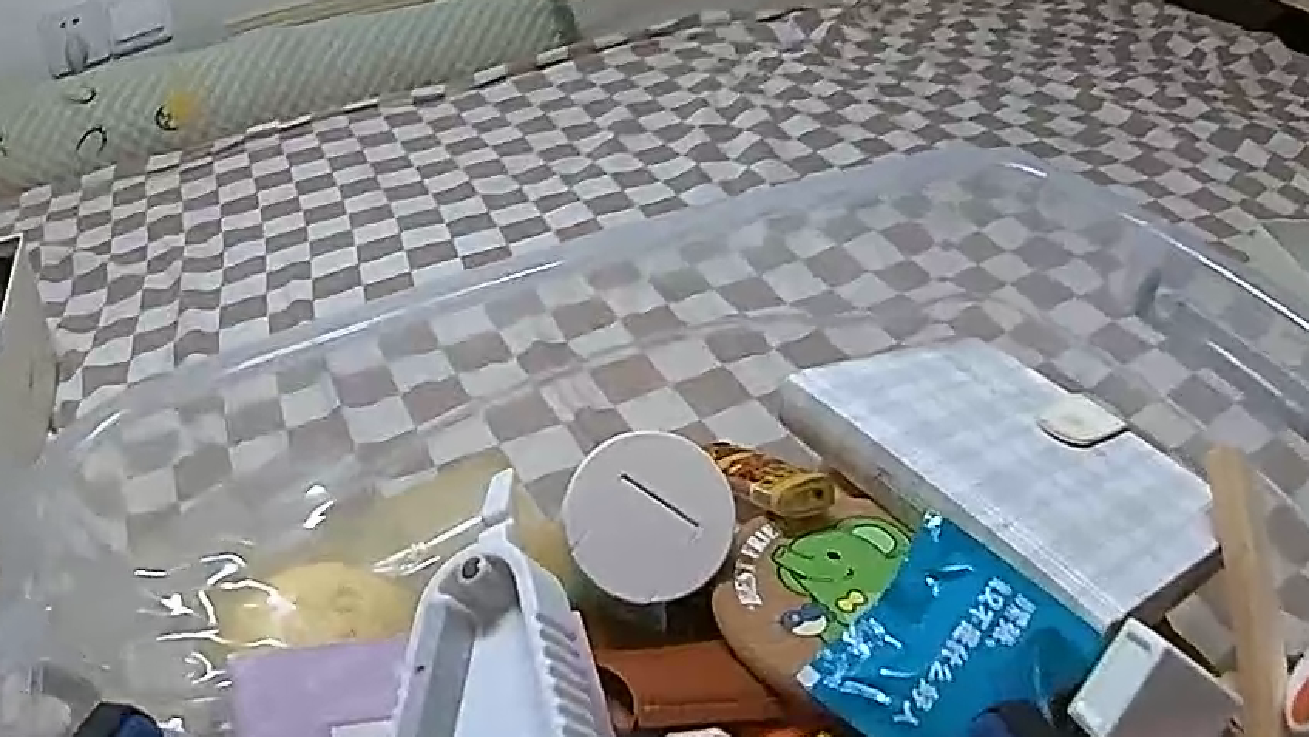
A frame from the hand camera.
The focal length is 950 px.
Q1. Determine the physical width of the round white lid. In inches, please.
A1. about 1.9 inches

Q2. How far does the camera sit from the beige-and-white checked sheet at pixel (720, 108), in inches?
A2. about 36.5 inches

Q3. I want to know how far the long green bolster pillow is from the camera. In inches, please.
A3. about 40.7 inches

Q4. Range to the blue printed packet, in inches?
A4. about 9.0 inches

